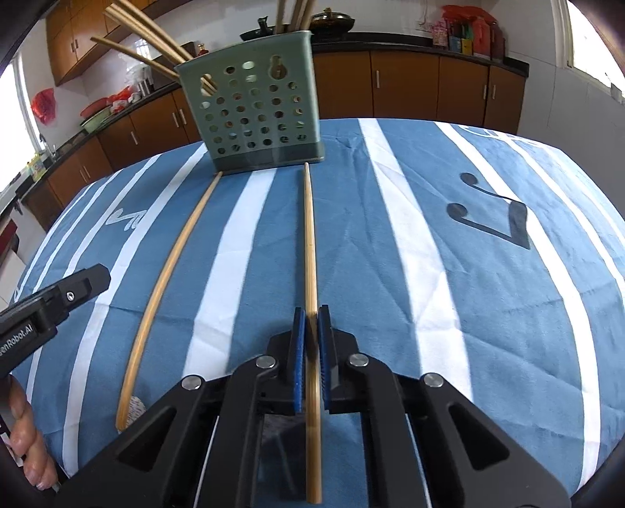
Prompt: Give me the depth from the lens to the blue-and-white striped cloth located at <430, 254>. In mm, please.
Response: Close to 147 mm.

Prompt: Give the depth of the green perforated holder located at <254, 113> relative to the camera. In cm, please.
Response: About 20.2 cm.

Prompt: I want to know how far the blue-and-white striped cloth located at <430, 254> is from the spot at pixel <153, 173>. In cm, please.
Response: ~39.6 cm

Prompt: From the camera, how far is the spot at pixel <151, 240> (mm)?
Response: It's 196 mm away.

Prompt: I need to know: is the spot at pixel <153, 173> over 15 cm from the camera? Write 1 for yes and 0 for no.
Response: 1

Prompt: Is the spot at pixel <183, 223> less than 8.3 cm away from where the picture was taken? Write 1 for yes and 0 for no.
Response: 0

